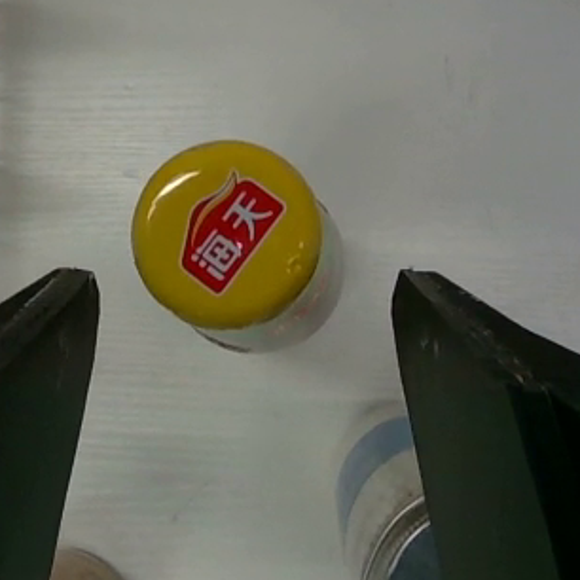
Q: I'd like to know the width of the yellow cap at (224,234). A rough figure will do.
A: Around 3 cm, I'd say.
Q: Tell which is farther away: the silver-lidded jar at (372,544) or the yellow cap at (224,234).
A: Looks like the silver-lidded jar.
